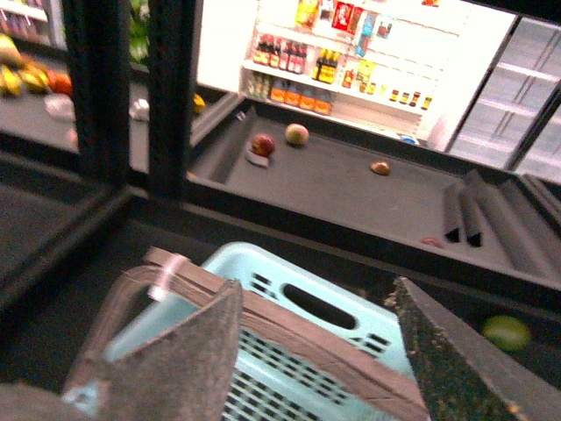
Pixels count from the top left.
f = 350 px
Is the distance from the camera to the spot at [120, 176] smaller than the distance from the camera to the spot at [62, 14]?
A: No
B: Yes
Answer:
A: No
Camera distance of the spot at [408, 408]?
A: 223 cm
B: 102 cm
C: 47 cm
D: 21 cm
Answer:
D: 21 cm
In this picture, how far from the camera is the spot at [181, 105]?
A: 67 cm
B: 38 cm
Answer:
A: 67 cm
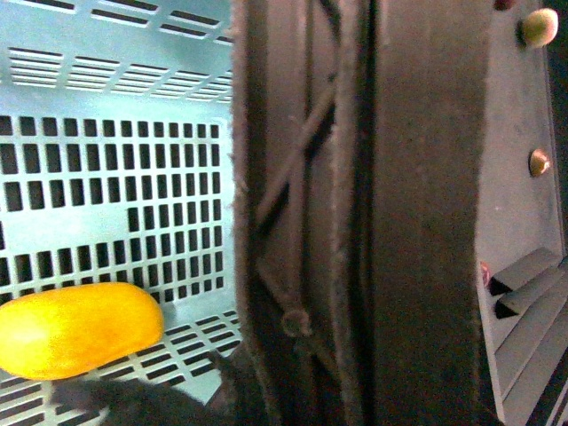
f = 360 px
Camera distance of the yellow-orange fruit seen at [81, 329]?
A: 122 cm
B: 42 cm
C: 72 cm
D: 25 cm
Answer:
D: 25 cm
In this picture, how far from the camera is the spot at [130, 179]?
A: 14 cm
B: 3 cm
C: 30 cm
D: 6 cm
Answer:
C: 30 cm
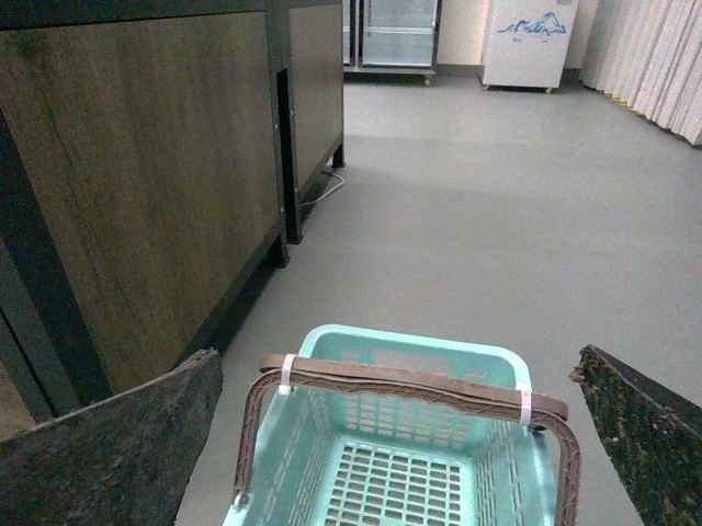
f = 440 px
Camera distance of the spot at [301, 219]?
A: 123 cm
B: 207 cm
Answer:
A: 123 cm
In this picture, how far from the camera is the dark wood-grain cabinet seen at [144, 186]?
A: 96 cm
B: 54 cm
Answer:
B: 54 cm
